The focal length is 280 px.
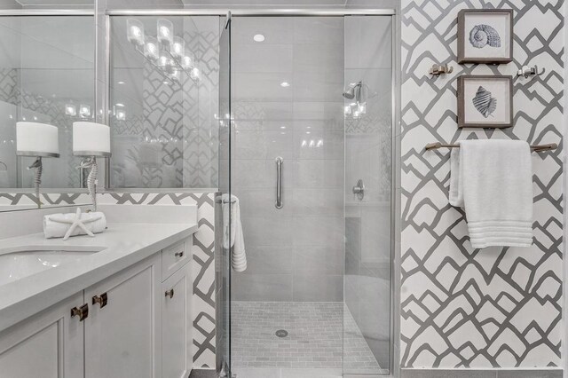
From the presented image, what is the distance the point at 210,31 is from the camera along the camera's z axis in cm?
168

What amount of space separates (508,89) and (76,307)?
1988mm

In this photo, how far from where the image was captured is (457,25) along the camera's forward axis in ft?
4.71

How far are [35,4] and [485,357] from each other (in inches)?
108

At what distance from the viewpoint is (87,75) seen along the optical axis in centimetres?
151

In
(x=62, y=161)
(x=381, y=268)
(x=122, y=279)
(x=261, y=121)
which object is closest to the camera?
(x=122, y=279)

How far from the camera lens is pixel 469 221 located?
134 cm

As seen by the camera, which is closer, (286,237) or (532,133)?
(532,133)

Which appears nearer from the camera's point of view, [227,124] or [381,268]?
[227,124]

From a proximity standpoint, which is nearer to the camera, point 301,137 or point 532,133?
point 532,133

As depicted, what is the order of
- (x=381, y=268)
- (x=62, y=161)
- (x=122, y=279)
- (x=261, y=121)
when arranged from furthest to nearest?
(x=261, y=121) → (x=381, y=268) → (x=62, y=161) → (x=122, y=279)

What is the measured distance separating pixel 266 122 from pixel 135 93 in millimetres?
1019

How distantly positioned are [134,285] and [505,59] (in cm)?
198

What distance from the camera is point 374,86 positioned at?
5.58 feet

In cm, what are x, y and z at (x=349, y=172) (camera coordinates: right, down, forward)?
(52, -13, 221)

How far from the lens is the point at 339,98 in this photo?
2363 mm

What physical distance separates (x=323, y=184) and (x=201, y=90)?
4.03 feet

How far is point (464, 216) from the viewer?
146 centimetres

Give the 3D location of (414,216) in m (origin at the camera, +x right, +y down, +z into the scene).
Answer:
(0.69, 0.15, 1.47)

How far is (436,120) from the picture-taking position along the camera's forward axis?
1.45m

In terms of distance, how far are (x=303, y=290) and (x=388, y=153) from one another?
57.6 inches

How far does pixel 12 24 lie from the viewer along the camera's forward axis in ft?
3.64

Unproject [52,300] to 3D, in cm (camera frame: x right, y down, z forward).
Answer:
(-51, 25, 62)
